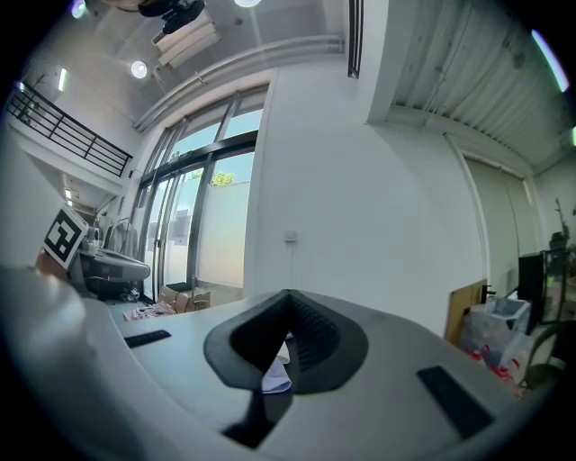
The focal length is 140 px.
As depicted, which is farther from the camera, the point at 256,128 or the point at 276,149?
the point at 256,128

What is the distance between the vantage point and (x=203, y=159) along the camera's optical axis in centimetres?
194.5

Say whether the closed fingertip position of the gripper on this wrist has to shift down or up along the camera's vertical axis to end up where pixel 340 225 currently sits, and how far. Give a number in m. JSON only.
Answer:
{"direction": "up", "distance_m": 0.059}

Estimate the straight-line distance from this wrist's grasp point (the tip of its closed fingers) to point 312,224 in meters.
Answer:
0.922

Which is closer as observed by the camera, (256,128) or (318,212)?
(318,212)

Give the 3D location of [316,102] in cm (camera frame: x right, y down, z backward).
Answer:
(31.2, -149.8, -128.5)

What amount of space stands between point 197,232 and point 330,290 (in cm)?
174.9

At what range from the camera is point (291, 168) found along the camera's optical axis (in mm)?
1147

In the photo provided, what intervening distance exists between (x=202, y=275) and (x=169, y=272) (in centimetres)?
79.7

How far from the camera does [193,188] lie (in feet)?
6.191

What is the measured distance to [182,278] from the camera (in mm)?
1599

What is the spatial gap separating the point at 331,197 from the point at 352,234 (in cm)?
32.4

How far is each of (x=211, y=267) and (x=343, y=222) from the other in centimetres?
157.1

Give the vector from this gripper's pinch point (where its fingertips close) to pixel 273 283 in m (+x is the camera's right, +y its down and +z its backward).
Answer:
(-0.123, 0.376, -0.869)

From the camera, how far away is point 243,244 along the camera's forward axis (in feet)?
4.808

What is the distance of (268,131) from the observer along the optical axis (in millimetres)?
1314

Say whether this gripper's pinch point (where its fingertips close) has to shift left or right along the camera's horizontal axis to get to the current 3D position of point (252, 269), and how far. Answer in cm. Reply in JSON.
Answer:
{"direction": "left", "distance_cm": 29.2}

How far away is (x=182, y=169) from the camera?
207.0 cm

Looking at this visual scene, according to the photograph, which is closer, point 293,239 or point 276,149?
point 293,239

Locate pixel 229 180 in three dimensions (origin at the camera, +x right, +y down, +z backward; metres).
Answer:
(-0.854, -0.638, -1.746)

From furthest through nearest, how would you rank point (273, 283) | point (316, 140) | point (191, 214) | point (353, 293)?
point (191, 214)
point (316, 140)
point (273, 283)
point (353, 293)

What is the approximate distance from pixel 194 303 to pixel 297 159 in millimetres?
1541

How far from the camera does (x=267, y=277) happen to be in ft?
3.252

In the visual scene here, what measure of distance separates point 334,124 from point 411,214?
44.07 inches

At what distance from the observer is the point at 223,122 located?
2.040m

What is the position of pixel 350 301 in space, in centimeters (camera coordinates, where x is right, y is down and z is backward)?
(42.4, 52.9, -84.3)

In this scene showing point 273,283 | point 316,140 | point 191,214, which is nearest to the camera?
point 273,283
